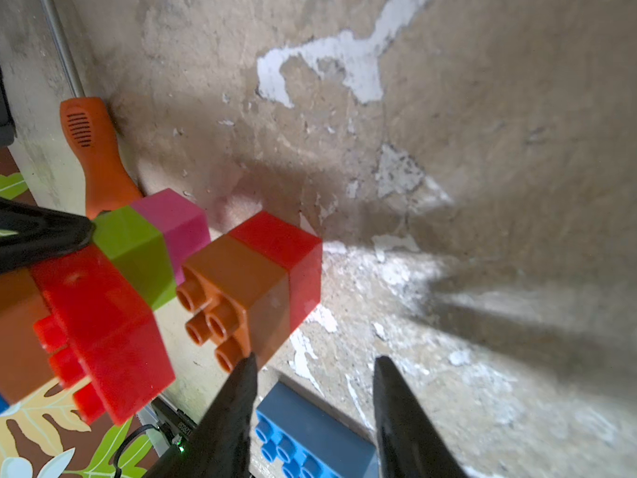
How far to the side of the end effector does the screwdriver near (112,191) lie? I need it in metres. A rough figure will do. 0.12 m left
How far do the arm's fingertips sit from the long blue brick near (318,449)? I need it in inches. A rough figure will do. 3 in
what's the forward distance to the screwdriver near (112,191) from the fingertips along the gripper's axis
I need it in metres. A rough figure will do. 0.10 m
